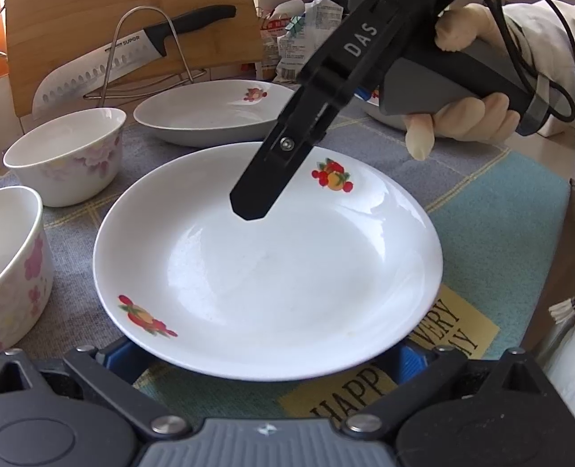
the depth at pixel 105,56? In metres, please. About 0.322 metres.
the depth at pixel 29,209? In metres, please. About 0.150 metres.
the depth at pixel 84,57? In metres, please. About 0.308 metres.
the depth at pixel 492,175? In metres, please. About 0.315 metres.
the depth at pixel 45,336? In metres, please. About 0.139 metres.
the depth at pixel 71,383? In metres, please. About 0.080 metres.
